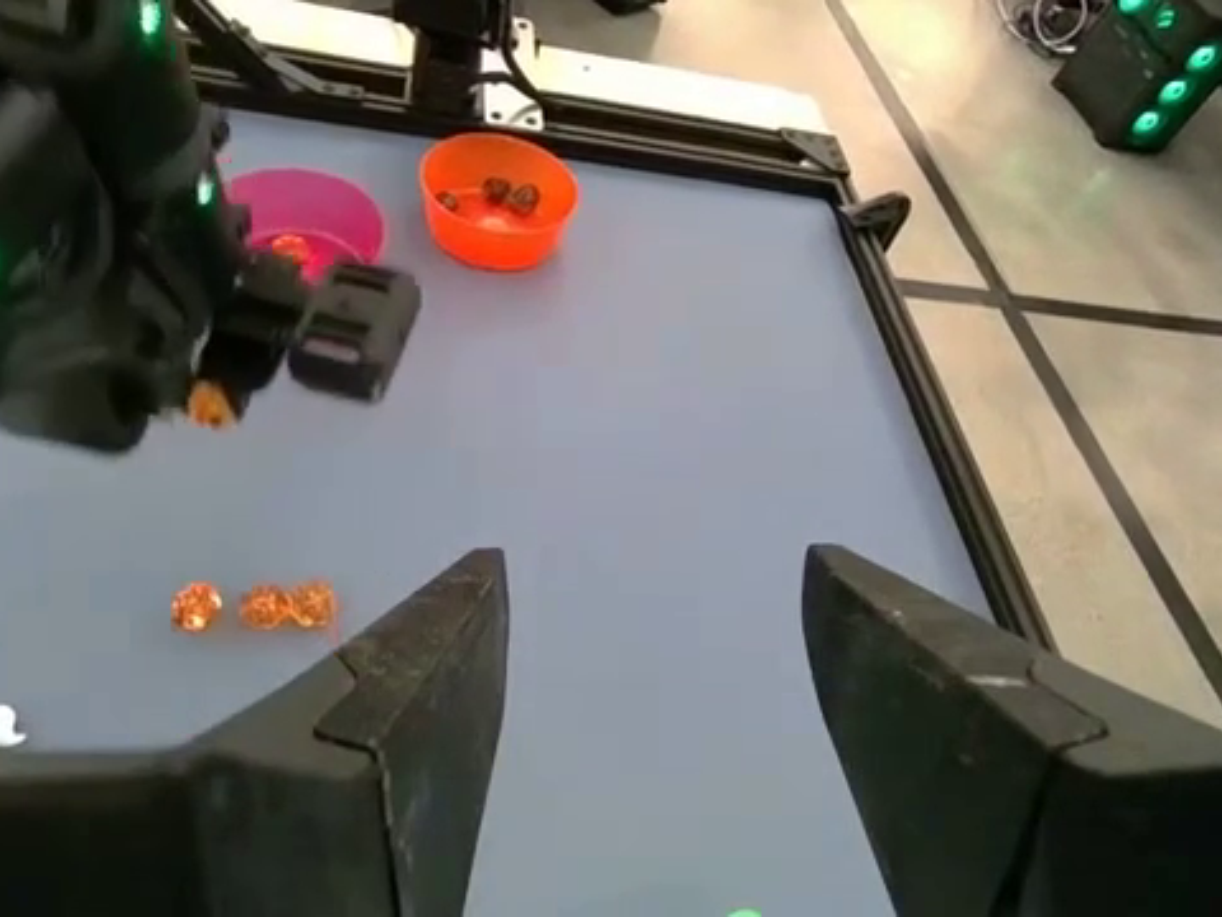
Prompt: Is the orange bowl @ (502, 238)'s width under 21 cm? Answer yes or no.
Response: yes

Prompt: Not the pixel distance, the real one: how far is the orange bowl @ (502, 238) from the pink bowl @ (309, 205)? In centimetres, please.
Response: about 13.7 cm

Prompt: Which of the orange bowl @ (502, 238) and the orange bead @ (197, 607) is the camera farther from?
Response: the orange bowl

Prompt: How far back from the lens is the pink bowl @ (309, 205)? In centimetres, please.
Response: about 57.6 cm

